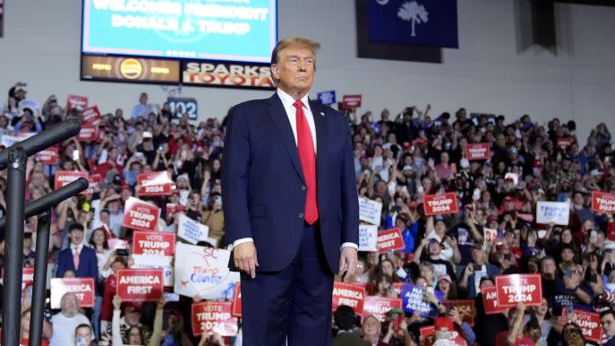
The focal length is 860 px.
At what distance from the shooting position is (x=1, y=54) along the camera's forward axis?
49.0ft

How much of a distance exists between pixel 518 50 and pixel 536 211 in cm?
786

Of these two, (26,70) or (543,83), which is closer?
(26,70)

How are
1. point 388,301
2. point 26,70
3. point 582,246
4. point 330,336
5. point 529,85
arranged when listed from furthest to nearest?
point 529,85 → point 26,70 → point 582,246 → point 388,301 → point 330,336

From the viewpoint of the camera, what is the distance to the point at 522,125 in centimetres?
1568

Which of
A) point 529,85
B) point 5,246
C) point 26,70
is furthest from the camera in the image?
point 529,85

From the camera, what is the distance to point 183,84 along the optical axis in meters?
15.4

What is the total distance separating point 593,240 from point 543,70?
27.3 ft

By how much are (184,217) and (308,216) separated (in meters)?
5.86

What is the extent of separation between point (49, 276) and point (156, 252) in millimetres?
1039

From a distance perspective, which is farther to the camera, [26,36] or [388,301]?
[26,36]

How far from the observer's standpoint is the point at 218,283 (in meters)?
7.76

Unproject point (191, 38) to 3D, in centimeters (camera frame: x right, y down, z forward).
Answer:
(-199, -229, 1469)

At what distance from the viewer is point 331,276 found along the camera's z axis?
2.99 meters

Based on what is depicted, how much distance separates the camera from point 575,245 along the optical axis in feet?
32.5

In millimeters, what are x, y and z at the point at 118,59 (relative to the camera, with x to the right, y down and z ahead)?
(-3314, -1987, 14993)

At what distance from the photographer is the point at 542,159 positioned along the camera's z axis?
1408cm

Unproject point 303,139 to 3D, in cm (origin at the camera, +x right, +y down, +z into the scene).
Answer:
(-1, -12, 309)

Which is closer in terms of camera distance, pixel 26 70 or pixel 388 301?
pixel 388 301

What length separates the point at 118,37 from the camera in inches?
566

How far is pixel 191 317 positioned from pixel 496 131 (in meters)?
8.23

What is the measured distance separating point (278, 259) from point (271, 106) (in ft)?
1.87

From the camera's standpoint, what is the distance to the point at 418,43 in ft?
54.8
